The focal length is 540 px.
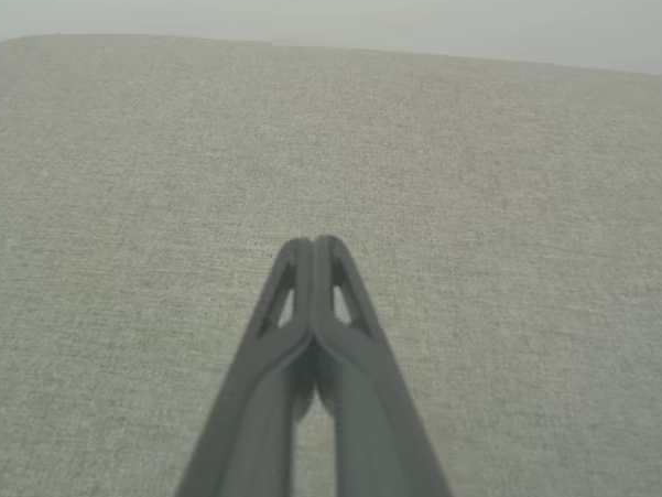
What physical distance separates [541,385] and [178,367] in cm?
13.6

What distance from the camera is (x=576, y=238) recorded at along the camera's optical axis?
0.26 metres

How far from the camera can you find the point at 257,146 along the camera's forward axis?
1.037 ft

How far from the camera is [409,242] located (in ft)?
0.84

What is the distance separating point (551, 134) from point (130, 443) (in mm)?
292

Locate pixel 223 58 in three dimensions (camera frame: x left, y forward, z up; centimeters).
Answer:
(8.8, 43.7, 15.6)

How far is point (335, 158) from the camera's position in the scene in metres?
0.31

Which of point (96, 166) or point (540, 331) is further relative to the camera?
point (96, 166)

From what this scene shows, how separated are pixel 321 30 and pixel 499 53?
0.22 metres

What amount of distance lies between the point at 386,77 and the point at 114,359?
0.29 m

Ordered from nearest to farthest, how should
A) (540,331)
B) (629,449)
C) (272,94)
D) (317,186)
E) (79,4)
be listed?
(629,449) → (540,331) → (317,186) → (272,94) → (79,4)

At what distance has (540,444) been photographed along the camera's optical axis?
0.621 ft

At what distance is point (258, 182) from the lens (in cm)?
28.8

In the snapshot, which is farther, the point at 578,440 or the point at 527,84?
the point at 527,84

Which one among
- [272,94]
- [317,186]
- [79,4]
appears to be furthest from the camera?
[79,4]

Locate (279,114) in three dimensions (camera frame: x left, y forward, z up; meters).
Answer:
(0.033, 0.349, 0.088)

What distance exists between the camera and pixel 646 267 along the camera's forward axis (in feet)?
0.82

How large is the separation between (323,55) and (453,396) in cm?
33.4

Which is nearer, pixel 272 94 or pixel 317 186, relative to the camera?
pixel 317 186

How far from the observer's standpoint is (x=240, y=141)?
32.0 cm

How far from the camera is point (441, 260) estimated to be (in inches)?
9.78

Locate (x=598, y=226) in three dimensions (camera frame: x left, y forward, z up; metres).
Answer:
(-0.136, 0.269, 0.011)

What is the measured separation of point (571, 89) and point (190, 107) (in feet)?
0.93
